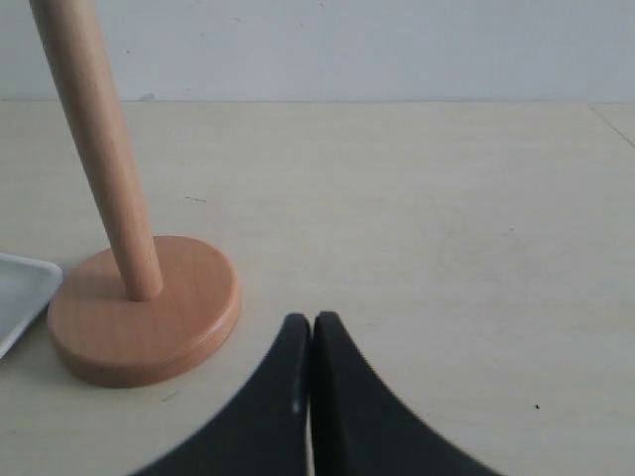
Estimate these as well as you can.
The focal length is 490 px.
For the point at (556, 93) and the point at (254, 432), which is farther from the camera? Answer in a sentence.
That's the point at (556, 93).
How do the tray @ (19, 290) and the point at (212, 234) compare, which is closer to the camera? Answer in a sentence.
The tray @ (19, 290) is nearer.
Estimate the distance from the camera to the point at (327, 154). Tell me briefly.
About 21.4 in.
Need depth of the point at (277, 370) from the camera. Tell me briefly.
Roughly 3.5 in from the viewpoint.
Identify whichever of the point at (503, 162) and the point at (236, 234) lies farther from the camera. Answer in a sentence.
The more distant is the point at (503, 162).
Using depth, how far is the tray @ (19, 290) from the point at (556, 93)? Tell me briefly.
approx 25.2 in
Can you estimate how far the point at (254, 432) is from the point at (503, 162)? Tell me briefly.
20.1 in or so.
